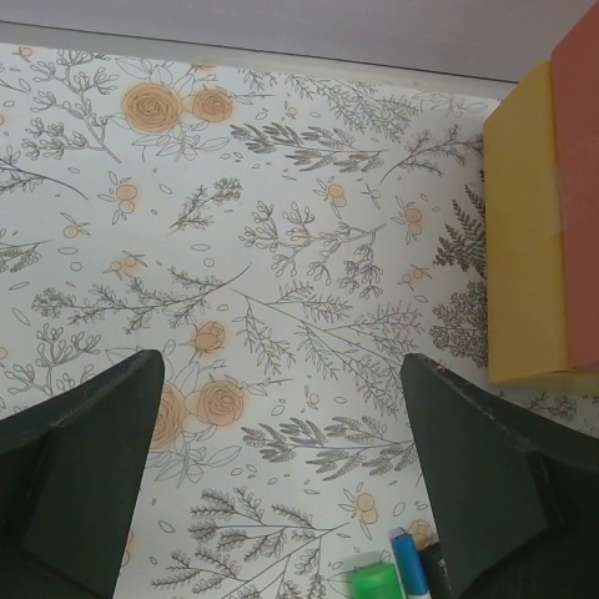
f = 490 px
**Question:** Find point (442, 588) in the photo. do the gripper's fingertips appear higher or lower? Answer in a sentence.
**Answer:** The gripper's fingertips are higher in the photo.

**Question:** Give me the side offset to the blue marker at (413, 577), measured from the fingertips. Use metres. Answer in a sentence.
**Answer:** The side offset from the fingertips to the blue marker at (413, 577) works out to 0.074m right.

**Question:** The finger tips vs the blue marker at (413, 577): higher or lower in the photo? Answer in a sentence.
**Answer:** The finger tips are higher in the photo.

